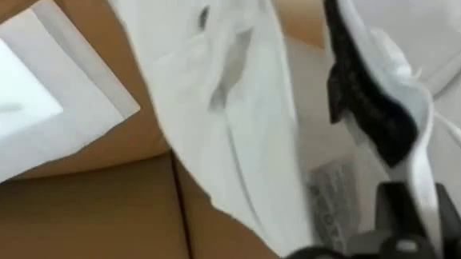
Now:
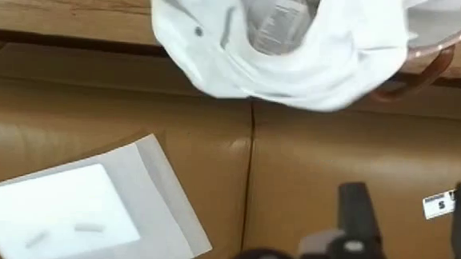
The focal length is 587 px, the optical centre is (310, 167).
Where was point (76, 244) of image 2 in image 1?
out of view
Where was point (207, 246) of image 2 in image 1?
[135, 107]
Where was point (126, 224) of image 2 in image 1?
[44, 98]
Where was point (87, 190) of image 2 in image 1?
out of view
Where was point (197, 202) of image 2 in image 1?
[114, 63]
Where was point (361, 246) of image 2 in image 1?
on the gripper
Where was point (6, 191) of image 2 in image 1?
out of view
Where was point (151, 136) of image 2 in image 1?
out of view
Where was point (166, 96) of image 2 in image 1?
out of view
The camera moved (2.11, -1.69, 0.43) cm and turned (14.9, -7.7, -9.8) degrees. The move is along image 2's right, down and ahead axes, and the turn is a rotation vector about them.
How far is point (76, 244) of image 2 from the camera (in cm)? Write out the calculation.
Same point in image 1: out of view, so can't triangulate
Depth by eye ~ 117.8 cm
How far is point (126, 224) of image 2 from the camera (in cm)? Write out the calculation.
Same point in image 1: (44, 98)
Lens distortion: small
Corrected for the turn = (44, 98) rotated by (-14.9, 7.7, 9.8) degrees = (137, 215)
Shift in x = 137 - 126 = 11 px
Pixels from centre = 137 - 310 = -173 px
Depth = (focal length * move right - pixels from centre * move ahead) / shift = (587 * 2.11 - (-173) * 0.43) / 11 = (1238.57 - (-74.39)) / 11 = 1312.96 / 11 = 119.4 cm
